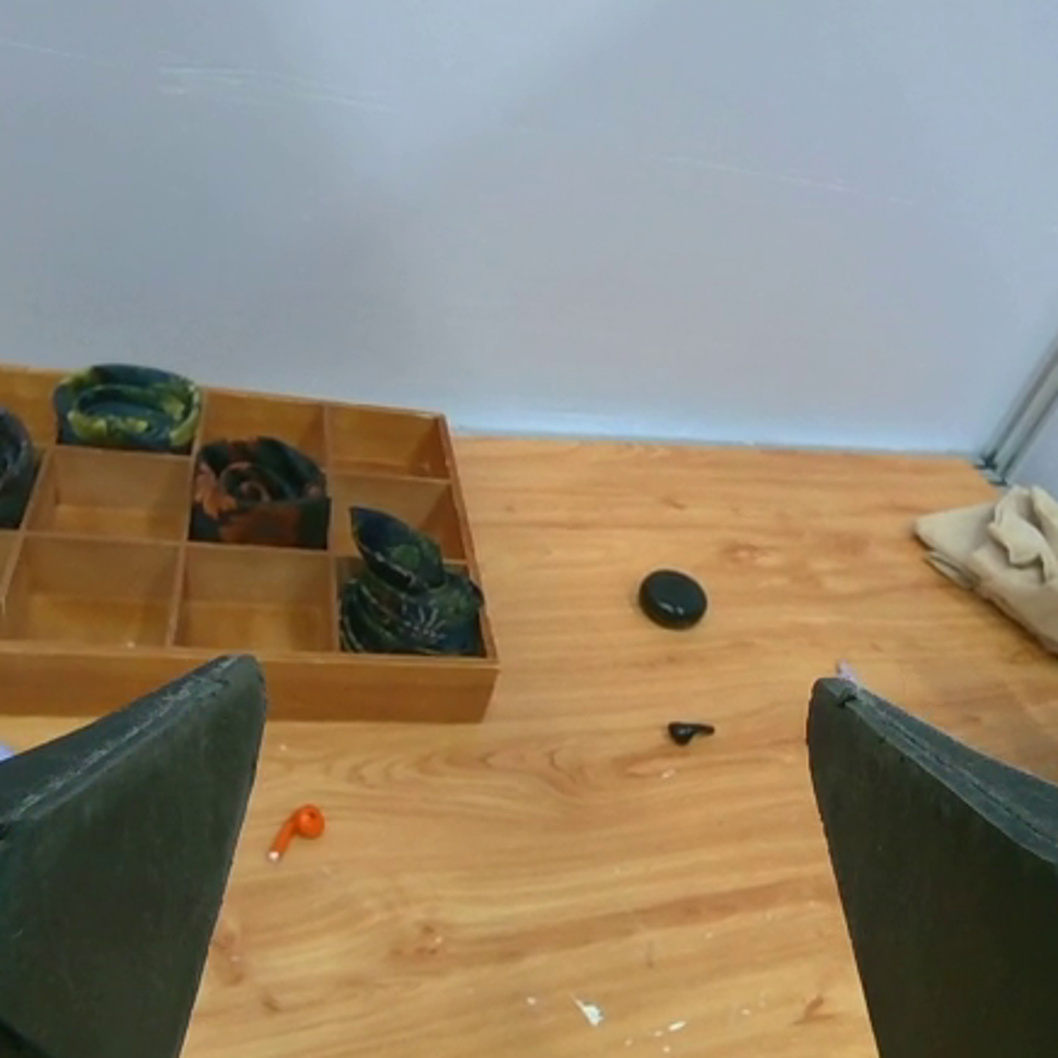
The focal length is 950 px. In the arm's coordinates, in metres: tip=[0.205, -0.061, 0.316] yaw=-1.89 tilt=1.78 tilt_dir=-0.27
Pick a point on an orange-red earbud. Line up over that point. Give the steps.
Orange-red earbud: at (306, 821)
Where the gripper would land: below the image
Error right in the image ~ -0.046 m
Error up in the image ~ 0.185 m
Image right, in the arm's axes = (cos(yaw), sin(yaw)) = (cos(-1.89), sin(-1.89)) = (-0.314, -0.949)
Image up, in the arm's axes = (-sin(yaw), cos(yaw)) = (0.949, -0.314)
Move = error right * image right + error up * image up = -0.046 * (-0.314, -0.949) + 0.185 * (0.949, -0.314) = (0.190, -0.014) m
Goal = tip + move = (0.205, -0.061) + (0.190, -0.014) = (0.395, -0.075) m
Distance to move = sqrt(0.190**2 + (-0.014)**2) = 0.191 m
Lined up to begin with (within 0.02 m)? 0.191 >= 0.02, so no
